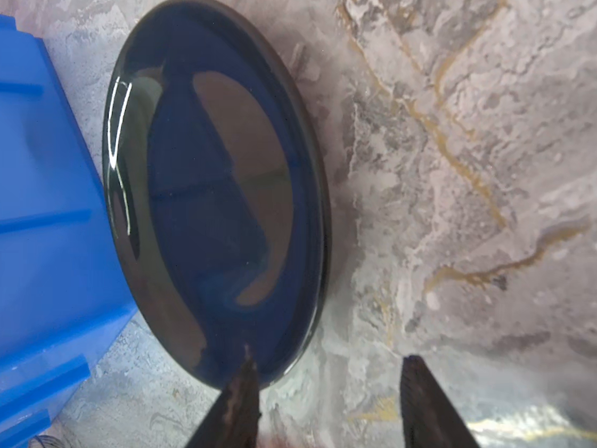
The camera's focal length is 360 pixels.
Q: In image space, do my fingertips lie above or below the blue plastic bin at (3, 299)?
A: In the shot, the fingertips are below the blue plastic bin at (3, 299).
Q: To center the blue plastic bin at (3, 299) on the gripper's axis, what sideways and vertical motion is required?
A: Move 0.151 metres left and 0.035 metres down.
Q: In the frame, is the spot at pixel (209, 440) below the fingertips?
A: Yes.
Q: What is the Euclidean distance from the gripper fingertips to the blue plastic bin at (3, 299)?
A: Distance from the fingertips to the blue plastic bin: 0.167 metres.
